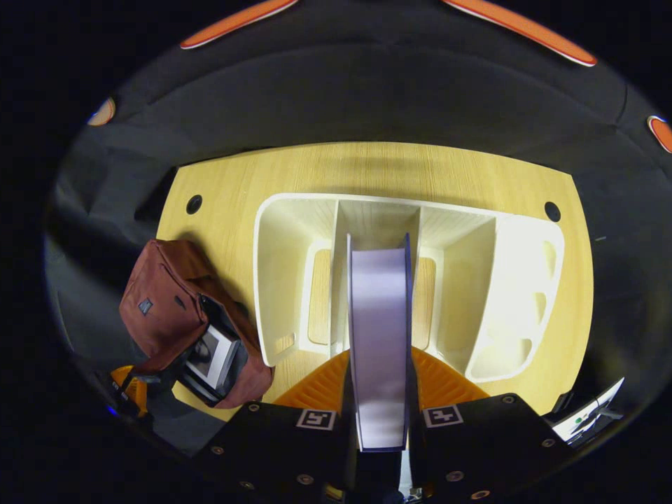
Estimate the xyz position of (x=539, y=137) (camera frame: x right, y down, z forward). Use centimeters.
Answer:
(31.8, -22.4, 20.6)

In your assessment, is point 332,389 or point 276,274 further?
point 276,274

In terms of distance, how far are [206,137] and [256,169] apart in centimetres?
16.1

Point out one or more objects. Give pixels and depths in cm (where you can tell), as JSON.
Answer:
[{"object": "bookshelf", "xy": [288, 272], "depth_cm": 33.3}, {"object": "schoolbag", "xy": [161, 300]}]

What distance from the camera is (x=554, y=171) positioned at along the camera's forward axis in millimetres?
332

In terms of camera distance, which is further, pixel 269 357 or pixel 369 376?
pixel 269 357

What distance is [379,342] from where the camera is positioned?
0.12 m

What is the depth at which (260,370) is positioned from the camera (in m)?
0.34

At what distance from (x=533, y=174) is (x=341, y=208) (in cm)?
48.6

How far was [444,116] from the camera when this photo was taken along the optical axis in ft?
0.81

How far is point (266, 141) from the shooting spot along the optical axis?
15.67 inches

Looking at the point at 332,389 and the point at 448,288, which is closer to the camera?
the point at 332,389

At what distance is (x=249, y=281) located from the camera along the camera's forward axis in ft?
1.36

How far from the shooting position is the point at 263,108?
0.26m

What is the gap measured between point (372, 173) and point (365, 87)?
22.5 centimetres

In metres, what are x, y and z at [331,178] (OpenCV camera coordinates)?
(-0.013, -0.167, 0.432)

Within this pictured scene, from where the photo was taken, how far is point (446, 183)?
1.281 feet

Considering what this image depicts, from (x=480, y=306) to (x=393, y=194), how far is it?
0.28m
